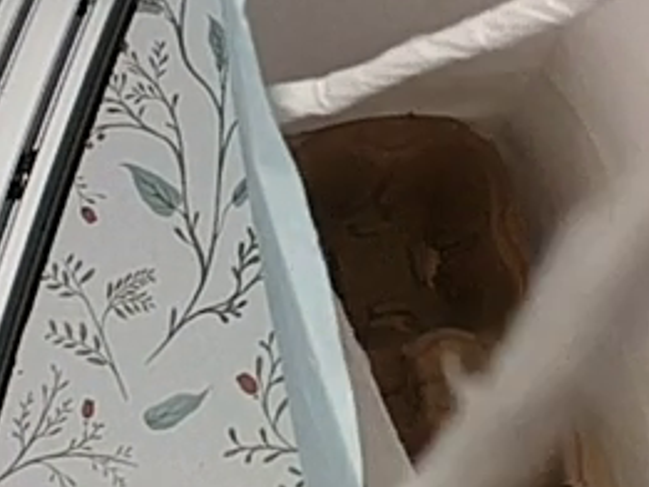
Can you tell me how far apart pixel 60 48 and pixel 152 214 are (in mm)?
99

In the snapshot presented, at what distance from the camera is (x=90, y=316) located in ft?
1.197

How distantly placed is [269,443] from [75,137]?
6.55 inches

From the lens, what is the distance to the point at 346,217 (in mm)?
370

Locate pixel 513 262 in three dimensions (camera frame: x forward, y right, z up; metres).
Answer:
(0.360, 0.081, -0.009)

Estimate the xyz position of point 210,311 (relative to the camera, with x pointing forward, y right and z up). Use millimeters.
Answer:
(369, -50, -30)

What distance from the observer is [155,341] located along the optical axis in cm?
36.5

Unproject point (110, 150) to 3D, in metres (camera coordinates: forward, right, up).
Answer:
(0.385, -0.100, 0.042)

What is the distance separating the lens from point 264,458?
35.4cm

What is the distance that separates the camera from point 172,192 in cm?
38.2

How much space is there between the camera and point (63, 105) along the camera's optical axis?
0.389 metres

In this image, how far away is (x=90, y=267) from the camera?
371 millimetres

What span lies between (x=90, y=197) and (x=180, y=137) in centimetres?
5.0

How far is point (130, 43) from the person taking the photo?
39.9 centimetres

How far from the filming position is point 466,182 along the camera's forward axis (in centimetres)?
36.3
